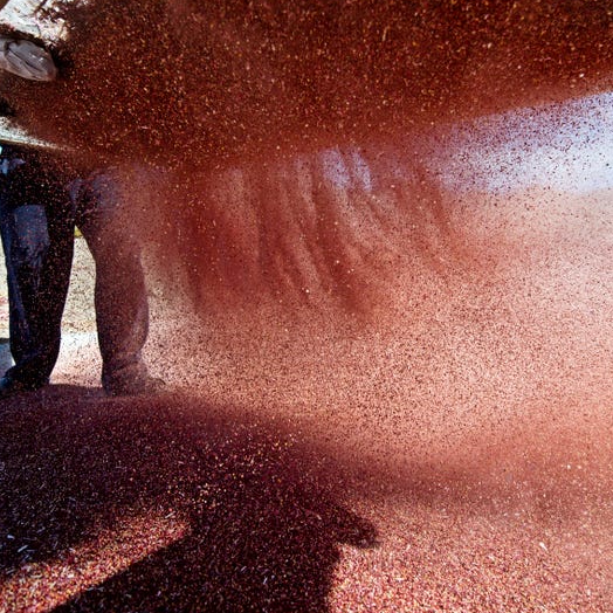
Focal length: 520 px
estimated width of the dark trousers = 48 centimeters.
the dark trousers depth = 188 centimeters.
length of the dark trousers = 90 centimeters.
